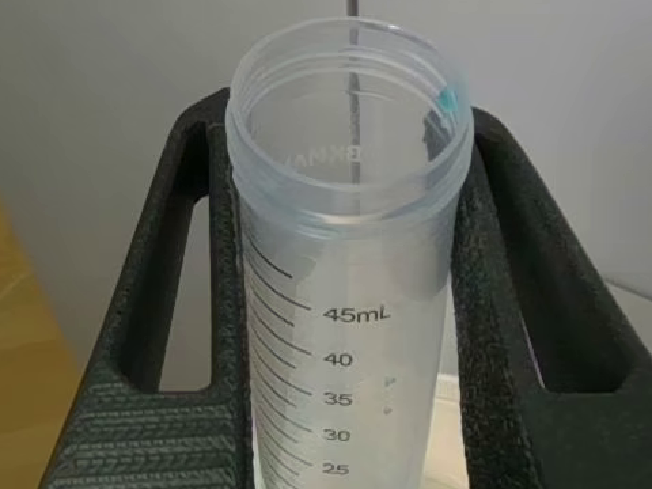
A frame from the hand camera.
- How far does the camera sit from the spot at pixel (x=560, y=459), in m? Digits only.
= 0.076
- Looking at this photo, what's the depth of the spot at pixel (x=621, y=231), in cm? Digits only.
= 39.9
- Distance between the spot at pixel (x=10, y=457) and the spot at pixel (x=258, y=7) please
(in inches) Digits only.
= 39.4
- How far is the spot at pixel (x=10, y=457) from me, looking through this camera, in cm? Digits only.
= 123.7
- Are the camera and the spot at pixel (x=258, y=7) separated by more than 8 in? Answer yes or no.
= Yes
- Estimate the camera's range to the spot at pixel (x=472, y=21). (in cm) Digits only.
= 35.4
